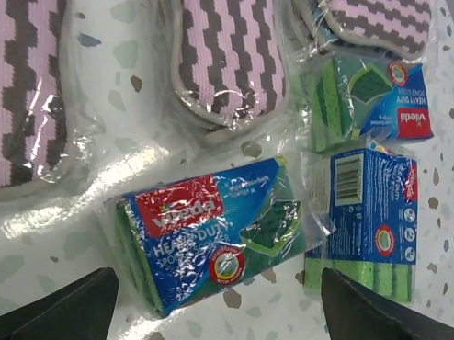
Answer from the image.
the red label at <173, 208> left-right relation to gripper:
Left
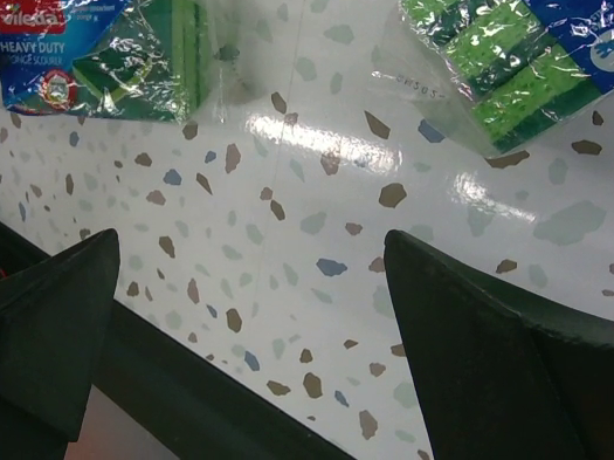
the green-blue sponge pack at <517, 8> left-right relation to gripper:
Right
